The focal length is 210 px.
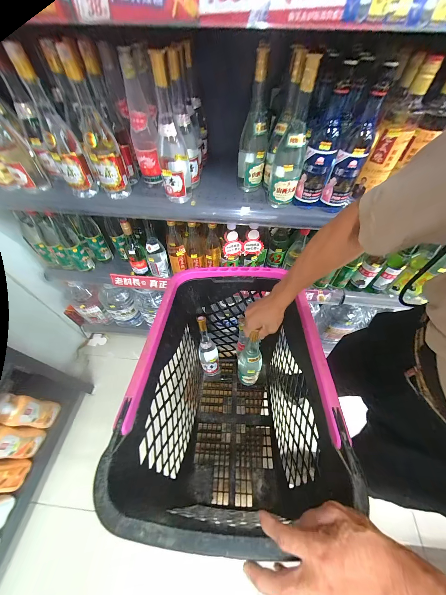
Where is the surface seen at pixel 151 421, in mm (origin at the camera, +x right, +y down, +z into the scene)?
(-145, 253, 439)

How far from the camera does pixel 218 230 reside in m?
0.733

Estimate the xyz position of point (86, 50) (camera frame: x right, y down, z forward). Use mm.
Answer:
(-275, -498, 433)

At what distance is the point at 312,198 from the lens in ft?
1.787

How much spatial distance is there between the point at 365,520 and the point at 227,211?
2.002ft

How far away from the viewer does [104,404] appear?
112.0 cm

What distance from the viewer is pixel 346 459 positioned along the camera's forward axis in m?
0.310

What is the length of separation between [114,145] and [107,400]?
45.01 inches

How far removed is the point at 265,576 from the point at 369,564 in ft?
0.357

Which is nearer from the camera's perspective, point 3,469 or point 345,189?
point 345,189

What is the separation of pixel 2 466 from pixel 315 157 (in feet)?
4.239

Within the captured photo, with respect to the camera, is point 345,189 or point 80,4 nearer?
point 80,4

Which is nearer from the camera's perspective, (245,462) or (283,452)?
(283,452)

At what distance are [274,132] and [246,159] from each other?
9.8cm

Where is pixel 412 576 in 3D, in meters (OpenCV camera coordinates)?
(0.181, 0.267, 0.205)

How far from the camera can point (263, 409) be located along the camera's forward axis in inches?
30.81

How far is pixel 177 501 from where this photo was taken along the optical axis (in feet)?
1.962

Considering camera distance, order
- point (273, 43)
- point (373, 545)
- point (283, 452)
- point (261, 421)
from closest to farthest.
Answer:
point (373, 545) < point (273, 43) < point (283, 452) < point (261, 421)

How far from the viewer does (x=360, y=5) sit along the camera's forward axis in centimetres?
29.0

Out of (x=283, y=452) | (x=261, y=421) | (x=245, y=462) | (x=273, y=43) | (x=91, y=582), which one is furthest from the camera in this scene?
(x=91, y=582)

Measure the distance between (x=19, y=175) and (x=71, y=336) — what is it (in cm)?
82.5

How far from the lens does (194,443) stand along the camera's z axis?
71.6 centimetres

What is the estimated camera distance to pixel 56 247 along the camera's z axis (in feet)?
2.512
